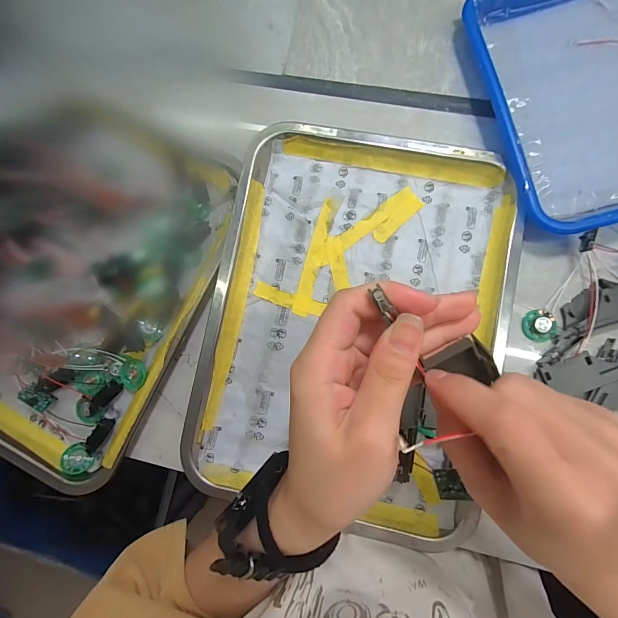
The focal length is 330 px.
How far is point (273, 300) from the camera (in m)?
0.295
